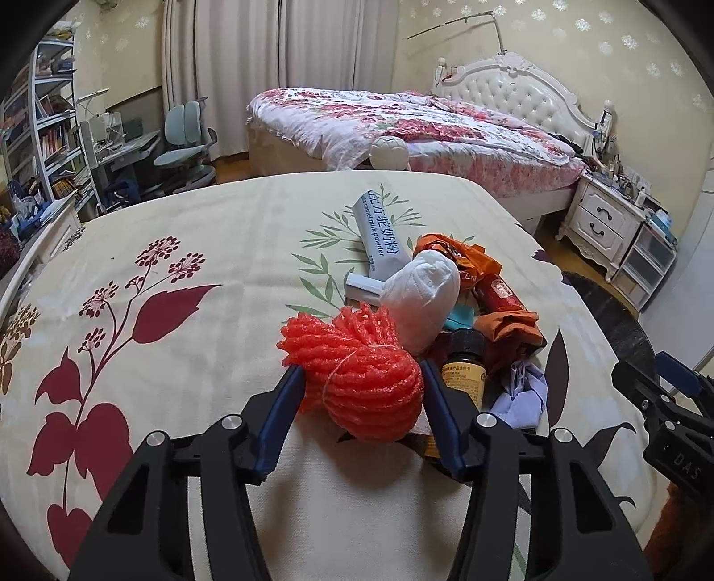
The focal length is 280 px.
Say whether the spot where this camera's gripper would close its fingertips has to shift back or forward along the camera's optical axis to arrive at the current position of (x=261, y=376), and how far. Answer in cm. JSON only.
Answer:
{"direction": "forward", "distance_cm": 2.0}

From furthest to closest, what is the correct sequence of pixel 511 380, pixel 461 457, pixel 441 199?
pixel 441 199 → pixel 511 380 → pixel 461 457

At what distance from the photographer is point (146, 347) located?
155 millimetres

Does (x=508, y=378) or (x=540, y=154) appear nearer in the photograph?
(x=508, y=378)

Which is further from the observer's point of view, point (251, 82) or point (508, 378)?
point (251, 82)

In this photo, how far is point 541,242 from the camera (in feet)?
4.95

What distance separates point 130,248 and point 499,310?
387mm

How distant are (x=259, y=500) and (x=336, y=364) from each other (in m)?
0.08

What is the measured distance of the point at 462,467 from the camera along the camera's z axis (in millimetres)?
61

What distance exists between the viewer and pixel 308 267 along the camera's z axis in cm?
21.8

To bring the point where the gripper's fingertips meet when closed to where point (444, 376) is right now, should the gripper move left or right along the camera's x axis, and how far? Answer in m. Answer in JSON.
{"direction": "right", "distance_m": 0.044}

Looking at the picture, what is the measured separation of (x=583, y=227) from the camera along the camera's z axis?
133.8 centimetres

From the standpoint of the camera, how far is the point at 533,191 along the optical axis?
41.12 inches

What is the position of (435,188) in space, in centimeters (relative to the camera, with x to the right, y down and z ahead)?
(11.0, -15.9, 35.7)

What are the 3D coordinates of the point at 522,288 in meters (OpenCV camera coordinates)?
(0.151, -0.011, 0.220)

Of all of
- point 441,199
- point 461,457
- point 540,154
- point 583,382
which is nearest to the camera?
point 461,457

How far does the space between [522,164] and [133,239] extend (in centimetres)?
122.8

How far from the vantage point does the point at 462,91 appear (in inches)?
78.67

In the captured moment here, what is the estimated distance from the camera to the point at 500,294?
18.1 centimetres

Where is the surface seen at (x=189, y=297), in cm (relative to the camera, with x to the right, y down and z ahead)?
(-13.7, -0.3, 19.1)

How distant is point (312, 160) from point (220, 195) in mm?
489

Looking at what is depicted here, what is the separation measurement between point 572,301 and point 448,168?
0.63 metres

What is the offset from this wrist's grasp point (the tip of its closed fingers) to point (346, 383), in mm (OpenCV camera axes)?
(-5, -3, -28)

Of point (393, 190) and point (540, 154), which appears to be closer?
point (393, 190)

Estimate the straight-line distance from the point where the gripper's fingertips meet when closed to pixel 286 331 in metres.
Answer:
0.04

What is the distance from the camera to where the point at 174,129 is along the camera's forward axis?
1.59 m

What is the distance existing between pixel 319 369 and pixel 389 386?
30mm
